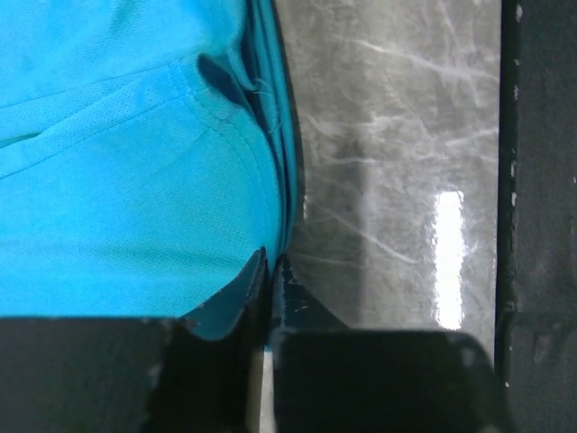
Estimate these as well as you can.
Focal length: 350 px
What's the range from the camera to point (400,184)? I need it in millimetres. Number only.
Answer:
138
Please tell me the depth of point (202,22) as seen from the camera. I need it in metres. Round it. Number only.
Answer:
0.14
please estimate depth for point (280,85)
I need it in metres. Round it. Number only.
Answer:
0.14
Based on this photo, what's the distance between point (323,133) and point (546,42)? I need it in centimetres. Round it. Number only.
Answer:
8
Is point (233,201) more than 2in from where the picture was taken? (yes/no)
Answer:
yes
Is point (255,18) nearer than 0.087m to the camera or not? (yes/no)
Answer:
no
